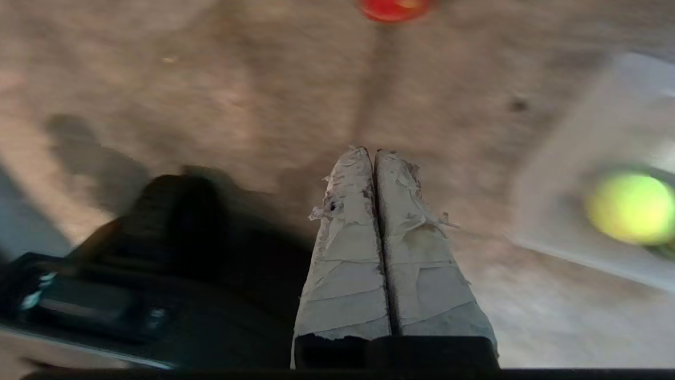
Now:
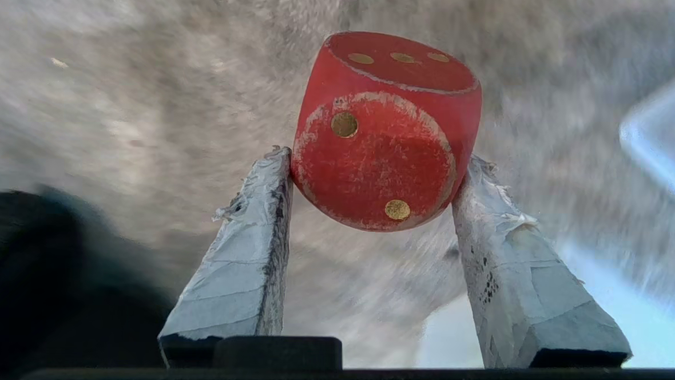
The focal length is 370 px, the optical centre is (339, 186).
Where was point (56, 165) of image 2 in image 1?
[188, 145]
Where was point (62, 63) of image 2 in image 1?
[171, 59]
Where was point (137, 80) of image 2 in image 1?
[224, 50]
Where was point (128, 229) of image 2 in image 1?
[251, 181]
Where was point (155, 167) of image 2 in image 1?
[256, 119]
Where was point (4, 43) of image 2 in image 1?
[133, 60]
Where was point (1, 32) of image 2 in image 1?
[129, 52]
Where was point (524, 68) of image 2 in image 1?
out of view
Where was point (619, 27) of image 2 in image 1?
out of view
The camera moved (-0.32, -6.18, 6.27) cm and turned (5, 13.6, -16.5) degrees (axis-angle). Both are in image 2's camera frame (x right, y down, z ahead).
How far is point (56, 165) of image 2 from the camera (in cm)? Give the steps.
Same point in image 1: (188, 145)
Lens distortion: small
Without the rotation = (188, 145) rotated by (-5, -13.6, 16.5) degrees = (93, 114)
Parallax in y = 114 − 165 = -51 px
Pixels from centre = 114 − 186 = -72 px
Depth = (focal length × move down − pixels from centre × move ahead) / parallax = (370 × (-6.18) − (-72) × 6.27) / (-51) = (-2286.6 − (-451.44)) / (-51) = -1835.16 / (-51) = 36.0 cm
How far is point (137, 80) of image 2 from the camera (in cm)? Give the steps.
Same point in image 1: (224, 50)
Lens distortion: small
Without the rotation = (224, 50) rotated by (-5, -13.6, 16.5) degrees = (169, 33)
Parallax in y = 33 − 80 = -47 px
Pixels from centre = 33 − 186 = -153 px
Depth = (focal length × move down − pixels from centre × move ahead) / parallax = (370 × (-6.18) − (-153) × 6.27) / (-47) = (-2286.6 − (-959.31)) / (-47) = -1327.29 / (-47) = 28.2 cm
